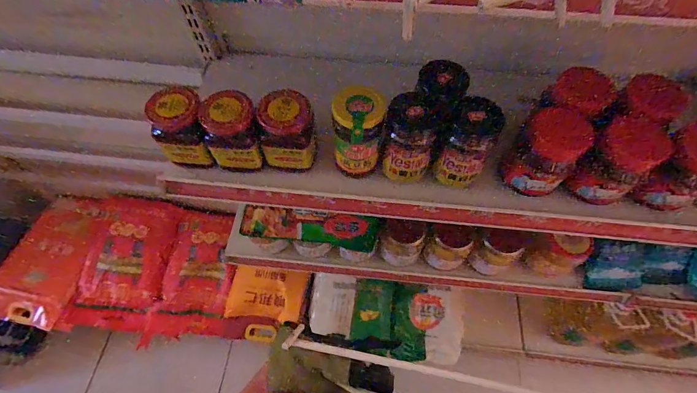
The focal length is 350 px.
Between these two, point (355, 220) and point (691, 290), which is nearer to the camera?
point (355, 220)

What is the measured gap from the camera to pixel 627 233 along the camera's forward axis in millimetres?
517

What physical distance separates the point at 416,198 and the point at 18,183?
1.656 metres

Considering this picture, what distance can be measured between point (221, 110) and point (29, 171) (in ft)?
4.709

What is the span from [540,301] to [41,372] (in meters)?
1.940

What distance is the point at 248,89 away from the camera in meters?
0.708

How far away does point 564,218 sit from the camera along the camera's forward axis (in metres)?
0.508

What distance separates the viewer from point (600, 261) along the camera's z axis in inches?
29.43

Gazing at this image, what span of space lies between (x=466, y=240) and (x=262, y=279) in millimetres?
743

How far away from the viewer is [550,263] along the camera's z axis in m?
0.728

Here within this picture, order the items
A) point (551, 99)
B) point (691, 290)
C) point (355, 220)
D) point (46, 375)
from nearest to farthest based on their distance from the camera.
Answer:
point (551, 99)
point (355, 220)
point (691, 290)
point (46, 375)

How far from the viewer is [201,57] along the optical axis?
2.148 feet

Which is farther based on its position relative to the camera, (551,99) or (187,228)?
(187,228)

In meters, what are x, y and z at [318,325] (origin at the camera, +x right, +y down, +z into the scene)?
(-0.096, 0.406, 1.116)

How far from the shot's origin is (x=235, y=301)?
1.195 metres

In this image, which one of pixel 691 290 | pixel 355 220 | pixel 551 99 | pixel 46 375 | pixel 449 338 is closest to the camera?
pixel 551 99

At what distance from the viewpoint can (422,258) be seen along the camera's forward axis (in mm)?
750

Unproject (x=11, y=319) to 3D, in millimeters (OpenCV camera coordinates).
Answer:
(-1247, 453, 1309)

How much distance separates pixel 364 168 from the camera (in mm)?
503

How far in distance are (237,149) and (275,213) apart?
0.224 meters

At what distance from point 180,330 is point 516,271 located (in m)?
1.105

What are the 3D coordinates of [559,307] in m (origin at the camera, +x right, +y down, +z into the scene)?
(0.708, 0.371, 1.185)

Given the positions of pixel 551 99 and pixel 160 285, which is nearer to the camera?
pixel 551 99
